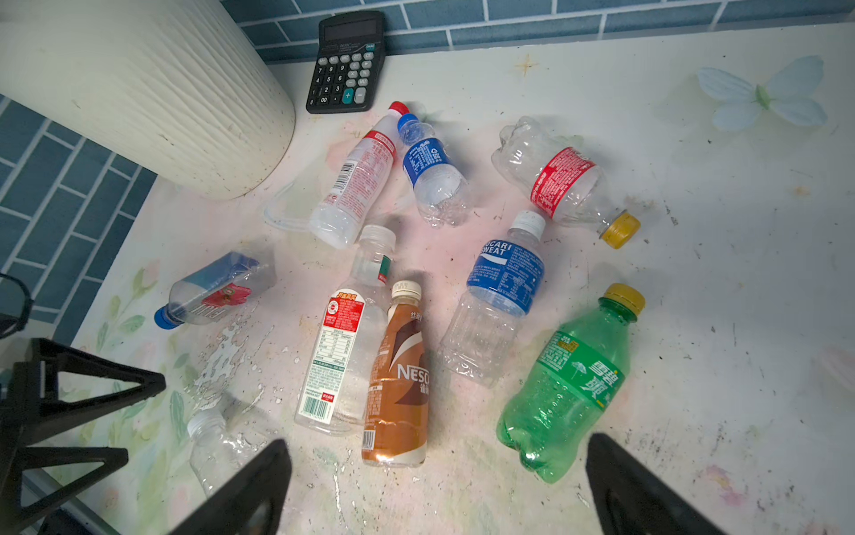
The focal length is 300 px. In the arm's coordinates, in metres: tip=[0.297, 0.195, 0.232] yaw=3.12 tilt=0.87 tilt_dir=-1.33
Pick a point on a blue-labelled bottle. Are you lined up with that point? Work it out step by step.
Blue-labelled bottle: at (506, 275)
Where the gripper would land, going straight down: (498, 418)
Offset right in the image ≈ 0.022 m
Offset up in the image ≈ 0.109 m
Image right, in the arm's axes = (cos(yaw), sin(yaw)) = (cos(3.12), sin(3.12)) = (-1.000, 0.022)
Image up, in the arm's axes = (-sin(yaw), cos(yaw)) = (-0.022, -1.000)
Move = offset right × image right + offset up × image up = 0.022 × (-1.000, 0.022) + 0.109 × (-0.022, -1.000) = (-0.024, -0.109) m
New position = tip + move = (0.297, 0.195) + (-0.024, -0.109) = (0.273, 0.086) m
Length of the move = √((-0.024)² + (-0.109)²) = 0.112 m
Lined up (within 0.02 m)? 0.112 ≥ 0.02, so no
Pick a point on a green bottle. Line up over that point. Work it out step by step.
Green bottle: at (580, 370)
Where the gripper would land, going straight down: (498, 418)
Offset right in the image ≈ 0.070 m
Offset up in the image ≈ 0.035 m
Image right, in the arm's axes = (cos(yaw), sin(yaw)) = (cos(3.12), sin(3.12)) = (-1.000, 0.022)
Image up, in the arm's axes = (-sin(yaw), cos(yaw)) = (-0.022, -1.000)
Move = offset right × image right + offset up × image up = 0.070 × (-1.000, 0.022) + 0.035 × (-0.022, -1.000) = (-0.071, -0.033) m
New position = tip + move = (0.297, 0.195) + (-0.071, -0.033) = (0.226, 0.162) m
Length of the move = √((-0.071)² + (-0.033)²) = 0.078 m
Lined up already (within 0.02 m)? 0.078 ≥ 0.02, so no
